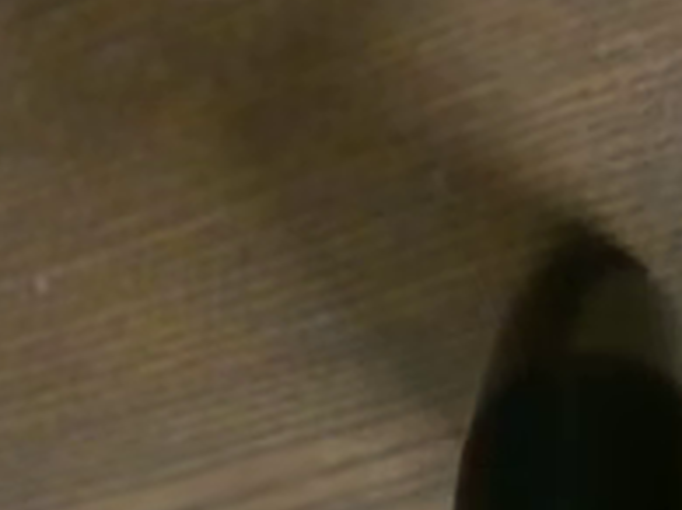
Q1. Next, the distance between the point at (568, 183) and the point at (396, 211). I need it in centimeters.
A1. 2.8 cm.

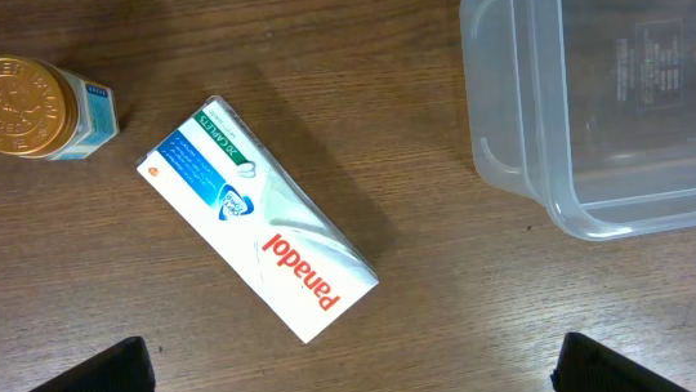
Q2. Next, the distance between the point at (40, 0) and the point at (685, 237). I need it in centimeters.
A2. 38.7 cm.

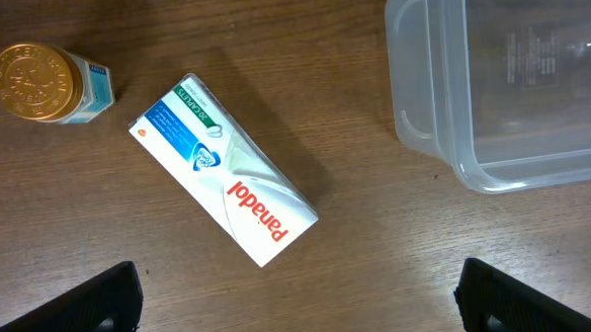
Q3. Next, the distance between the point at (384, 26) and the point at (254, 92). I need it in centimeters.
A3. 10.1 cm.

